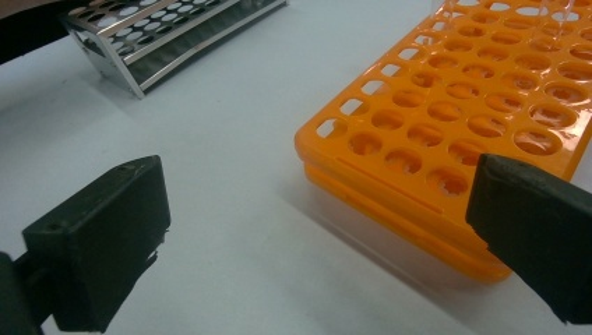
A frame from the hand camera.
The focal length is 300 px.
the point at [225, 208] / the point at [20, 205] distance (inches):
7.0
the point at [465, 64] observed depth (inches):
7.5
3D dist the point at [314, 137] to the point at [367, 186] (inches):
1.7
